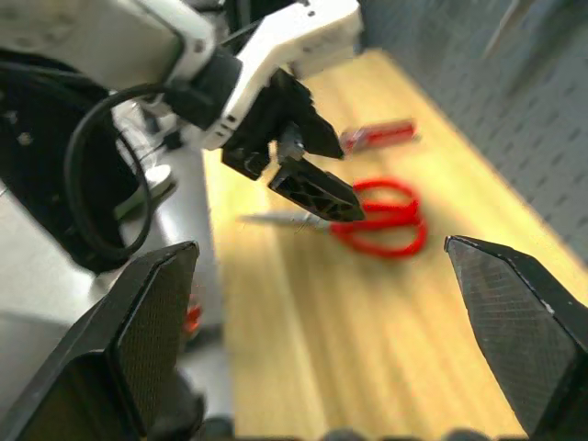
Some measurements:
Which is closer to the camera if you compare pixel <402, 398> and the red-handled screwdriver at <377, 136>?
pixel <402, 398>
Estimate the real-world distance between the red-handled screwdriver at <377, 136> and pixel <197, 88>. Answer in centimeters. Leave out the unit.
23
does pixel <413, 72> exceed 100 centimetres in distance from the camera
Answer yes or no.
No
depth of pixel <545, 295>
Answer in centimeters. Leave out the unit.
7
